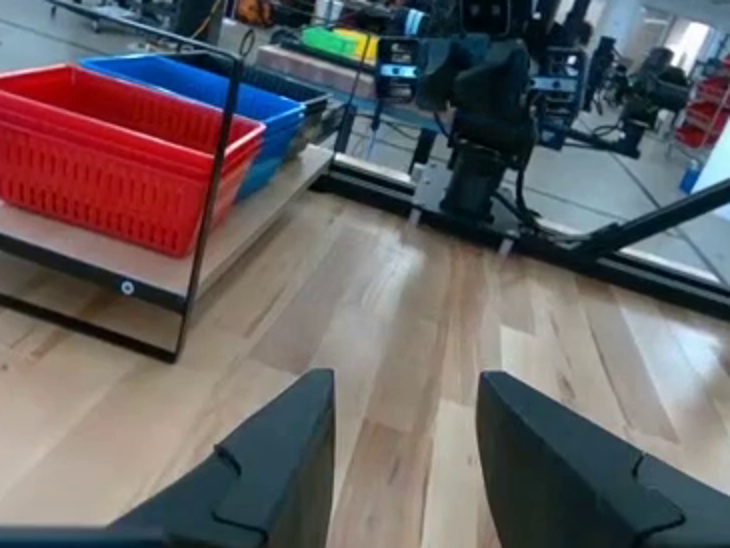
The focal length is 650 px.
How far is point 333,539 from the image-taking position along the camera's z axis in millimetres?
303

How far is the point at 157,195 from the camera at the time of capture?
384 millimetres

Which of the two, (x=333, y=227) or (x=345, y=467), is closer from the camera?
(x=345, y=467)

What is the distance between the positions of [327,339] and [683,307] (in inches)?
19.16

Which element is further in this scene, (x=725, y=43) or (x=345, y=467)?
(x=725, y=43)

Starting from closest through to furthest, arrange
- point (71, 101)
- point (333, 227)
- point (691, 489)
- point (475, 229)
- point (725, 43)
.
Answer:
point (691, 489) → point (71, 101) → point (333, 227) → point (475, 229) → point (725, 43)

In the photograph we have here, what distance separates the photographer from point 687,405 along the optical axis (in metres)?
0.528

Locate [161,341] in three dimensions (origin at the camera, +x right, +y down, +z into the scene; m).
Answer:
(-0.128, 0.042, 0.404)

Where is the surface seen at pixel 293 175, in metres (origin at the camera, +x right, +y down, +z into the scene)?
(-0.070, -0.095, 0.628)

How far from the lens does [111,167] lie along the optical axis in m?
0.379

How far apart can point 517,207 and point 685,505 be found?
28.67 inches

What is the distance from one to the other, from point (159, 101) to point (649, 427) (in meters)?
0.432

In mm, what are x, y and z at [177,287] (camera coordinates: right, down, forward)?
(-110, 8, 378)

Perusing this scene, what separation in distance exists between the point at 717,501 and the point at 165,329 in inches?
15.37

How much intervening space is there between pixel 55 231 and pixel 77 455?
0.514 ft

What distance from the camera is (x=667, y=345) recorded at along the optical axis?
635 mm

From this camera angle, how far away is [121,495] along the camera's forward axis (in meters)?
0.290

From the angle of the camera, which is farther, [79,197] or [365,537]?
[79,197]

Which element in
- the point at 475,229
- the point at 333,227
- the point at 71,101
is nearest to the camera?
the point at 71,101

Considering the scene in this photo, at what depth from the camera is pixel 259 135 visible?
43.7 centimetres

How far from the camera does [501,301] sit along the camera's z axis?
0.621m

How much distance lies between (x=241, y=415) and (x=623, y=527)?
324 millimetres

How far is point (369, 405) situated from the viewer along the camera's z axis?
0.408 metres
